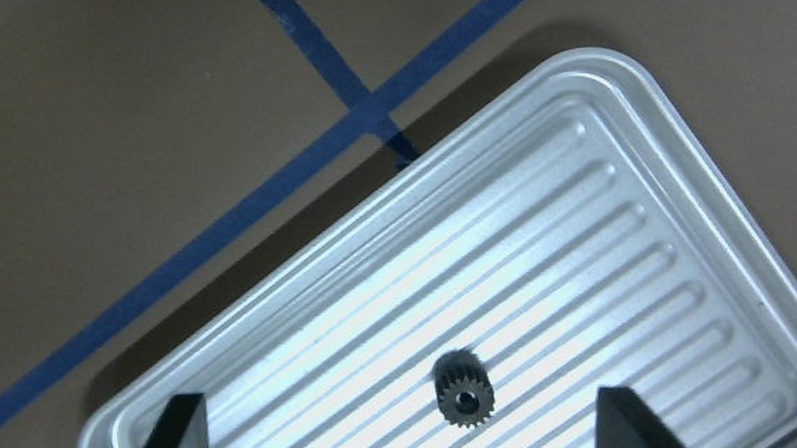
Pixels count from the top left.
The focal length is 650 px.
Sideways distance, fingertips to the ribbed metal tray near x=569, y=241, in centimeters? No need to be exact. right 7
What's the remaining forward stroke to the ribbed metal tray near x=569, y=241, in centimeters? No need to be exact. 8
